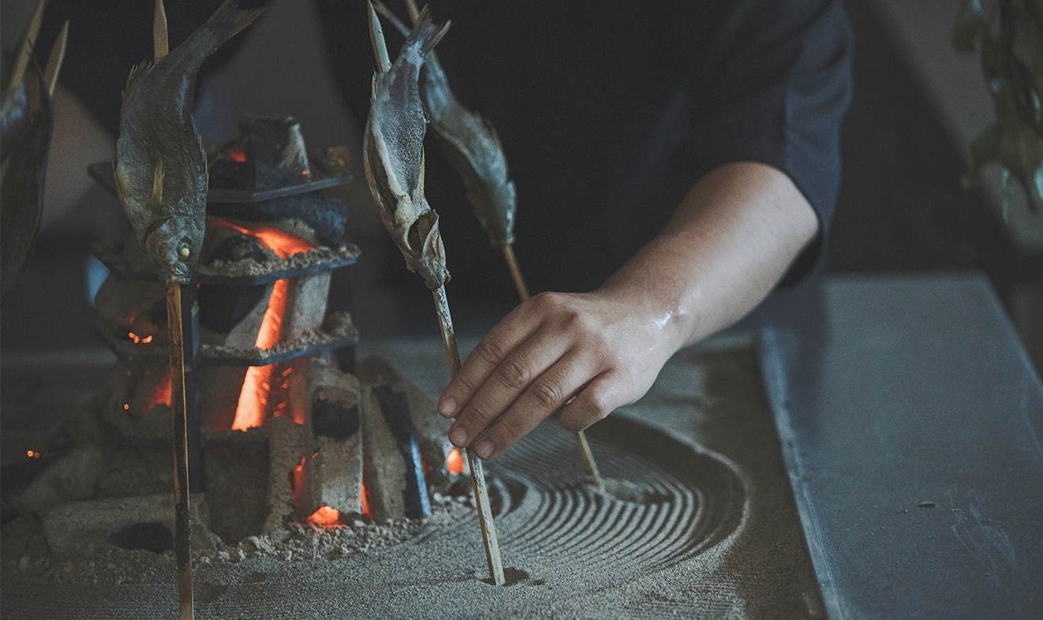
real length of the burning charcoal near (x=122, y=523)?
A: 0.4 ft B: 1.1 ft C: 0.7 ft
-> A
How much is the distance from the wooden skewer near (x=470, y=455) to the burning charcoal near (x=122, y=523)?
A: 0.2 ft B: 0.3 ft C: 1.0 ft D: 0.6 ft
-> C
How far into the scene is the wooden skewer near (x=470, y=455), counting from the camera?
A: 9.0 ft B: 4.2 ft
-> B
